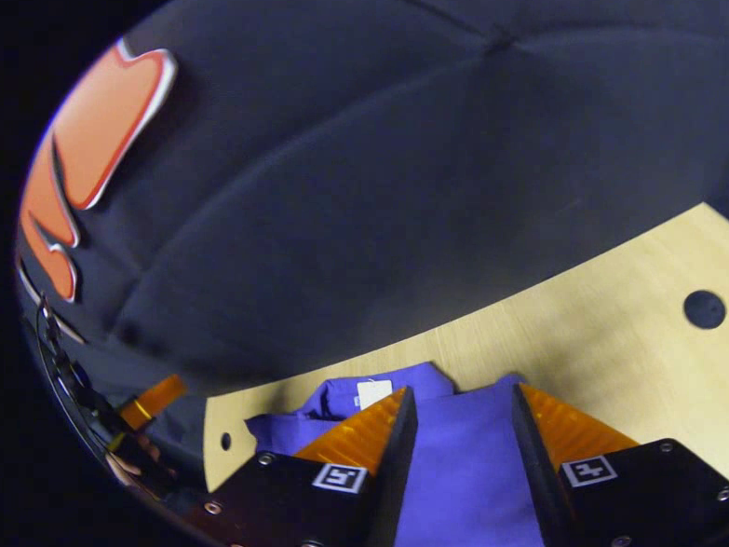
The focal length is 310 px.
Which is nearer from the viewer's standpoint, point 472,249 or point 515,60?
point 515,60

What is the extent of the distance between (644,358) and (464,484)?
0.24 meters

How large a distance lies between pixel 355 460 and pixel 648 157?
1.116 feet

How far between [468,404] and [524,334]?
0.12 meters

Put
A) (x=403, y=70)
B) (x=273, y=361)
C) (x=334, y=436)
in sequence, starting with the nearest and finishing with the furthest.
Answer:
(x=334, y=436)
(x=403, y=70)
(x=273, y=361)

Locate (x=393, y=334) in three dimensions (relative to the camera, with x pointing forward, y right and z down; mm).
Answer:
(401, 37, 93)

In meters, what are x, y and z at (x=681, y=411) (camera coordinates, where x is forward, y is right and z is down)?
(0.124, 0.270, 0.154)

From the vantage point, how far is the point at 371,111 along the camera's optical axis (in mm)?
154

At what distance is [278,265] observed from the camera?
0.850 ft

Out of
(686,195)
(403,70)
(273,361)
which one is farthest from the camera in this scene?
(273,361)

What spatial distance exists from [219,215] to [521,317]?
1.128ft

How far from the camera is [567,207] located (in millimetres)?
223

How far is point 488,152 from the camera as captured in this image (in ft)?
0.58

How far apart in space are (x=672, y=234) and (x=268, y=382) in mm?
723

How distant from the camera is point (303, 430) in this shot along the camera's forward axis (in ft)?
1.29

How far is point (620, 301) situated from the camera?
9.67 inches

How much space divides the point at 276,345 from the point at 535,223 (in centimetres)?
35.9

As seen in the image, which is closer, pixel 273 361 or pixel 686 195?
pixel 686 195

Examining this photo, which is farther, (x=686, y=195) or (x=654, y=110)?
(x=686, y=195)

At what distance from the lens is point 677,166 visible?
0.16 m

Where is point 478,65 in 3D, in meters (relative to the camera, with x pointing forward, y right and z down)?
(0.125, 0.054, -0.138)

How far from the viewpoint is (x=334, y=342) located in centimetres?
40.3

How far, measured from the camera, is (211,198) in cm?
19.2
